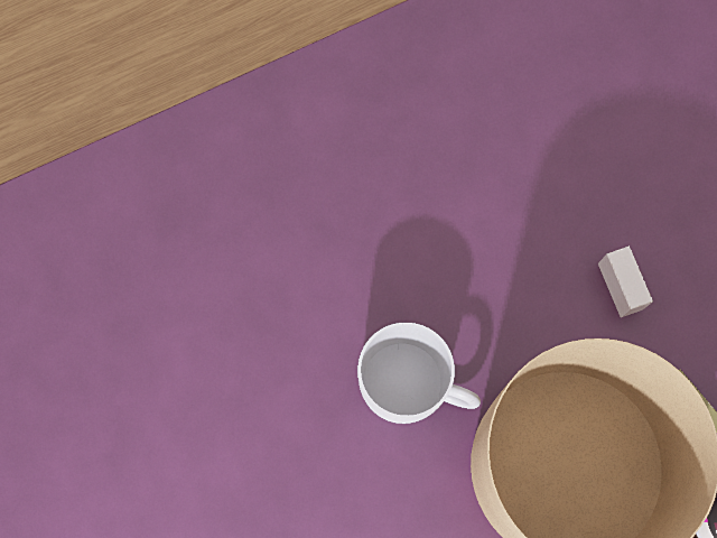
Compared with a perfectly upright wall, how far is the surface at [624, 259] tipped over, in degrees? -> about 90°
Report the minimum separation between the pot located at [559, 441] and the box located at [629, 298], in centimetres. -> about 6 cm
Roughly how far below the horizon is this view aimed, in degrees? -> about 76°
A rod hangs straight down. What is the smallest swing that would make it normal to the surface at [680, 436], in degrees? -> about 89°
